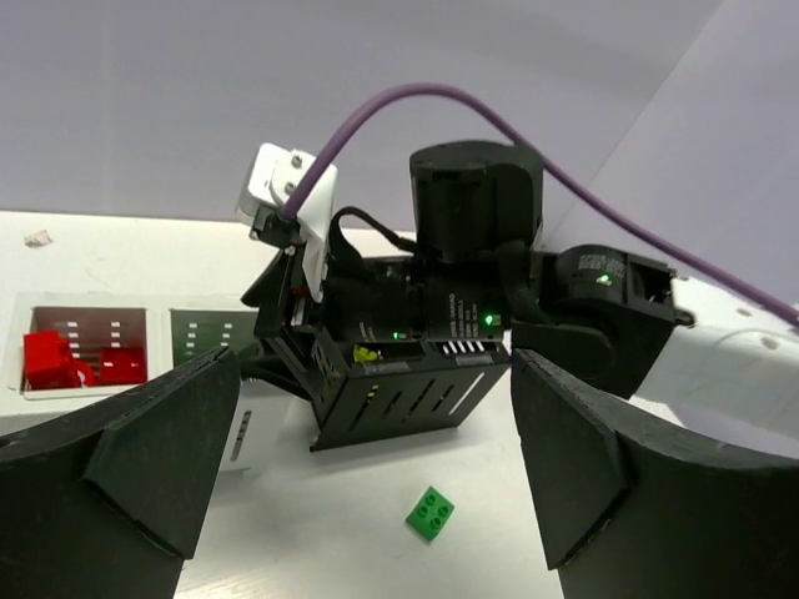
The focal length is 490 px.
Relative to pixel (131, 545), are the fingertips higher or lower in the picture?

In the picture, the fingertips appear higher than pixel (131, 545).

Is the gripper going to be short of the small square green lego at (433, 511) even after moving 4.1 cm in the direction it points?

yes

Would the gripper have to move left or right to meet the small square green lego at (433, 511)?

Horizontally, the small square green lego at (433, 511) is offset from the gripper to the right.

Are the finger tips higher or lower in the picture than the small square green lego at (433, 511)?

The finger tips are higher in the picture.

